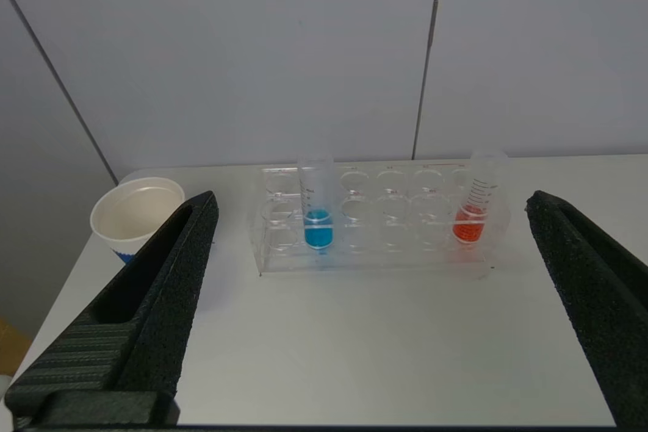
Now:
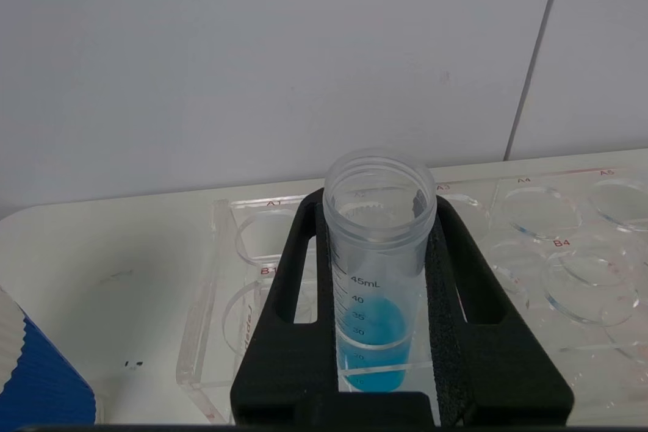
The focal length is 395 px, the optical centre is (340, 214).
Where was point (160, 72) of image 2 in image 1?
[229, 99]
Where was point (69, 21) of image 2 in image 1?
[188, 74]
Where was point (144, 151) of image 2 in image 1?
[213, 138]
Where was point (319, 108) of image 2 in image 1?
[310, 120]
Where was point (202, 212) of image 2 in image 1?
[242, 174]
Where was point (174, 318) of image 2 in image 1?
[230, 225]
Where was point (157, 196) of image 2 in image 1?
[216, 164]
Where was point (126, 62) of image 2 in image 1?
[212, 93]
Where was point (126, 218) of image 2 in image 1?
[199, 175]
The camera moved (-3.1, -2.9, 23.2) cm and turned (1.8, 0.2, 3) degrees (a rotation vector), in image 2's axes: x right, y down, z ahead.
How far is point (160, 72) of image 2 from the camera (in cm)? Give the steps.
Same point in image 1: (229, 99)
Lens distortion: small
With the camera's turn undone = (229, 99) rotated by (-1.8, -0.2, -3) degrees = (223, 118)
Shift in x = 223 - 160 = 63 px
Pixels from centre = 223 - 340 = -117 px
Depth = (focal length * move right - pixels from centre * move ahead) / shift = (395 * (-3.1) - (-117) * 23.2) / 63 = (-1224.5 - (-2714.4)) / 63 = 1489.9 / 63 = 23.6 cm
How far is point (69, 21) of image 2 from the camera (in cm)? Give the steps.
Same point in image 1: (188, 74)
Lens distortion: small
With the camera's turn undone = (188, 74) rotated by (-1.8, -0.2, -3) degrees = (181, 96)
Shift in x = 181 - 69 = 112 px
Pixels from centre = 181 - 340 = -159 px
Depth = (focal length * move right - pixels from centre * move ahead) / shift = (395 * (-3.1) - (-159) * 23.2) / 112 = (-1224.5 - (-3688.8)) / 112 = 2464.3 / 112 = 22.0 cm
